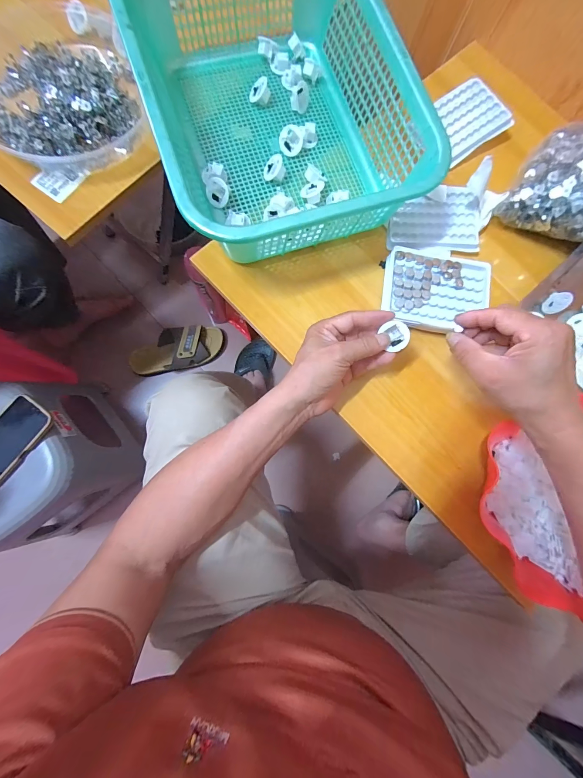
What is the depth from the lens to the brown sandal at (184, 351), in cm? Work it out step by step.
Edges: (130, 356), (227, 341)
True span parallel to the image plane ≈ 27.6 cm
Span in pixels = √((227 - 130)² + (356 - 341)²) = 98 px
Focal length ≈ 290 px
Distance = focal length · true span / span in pixels = 290 · 27.6 / 98 = 81.7 cm
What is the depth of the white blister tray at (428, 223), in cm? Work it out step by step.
Edges: (388, 223), (480, 223)
True span parallel to the image plane ≈ 12.8 cm
Span in pixels = 480 - 388 = 92 px
Distance = focal length · true span / span in pixels = 290 · 12.8 / 92 = 40.3 cm
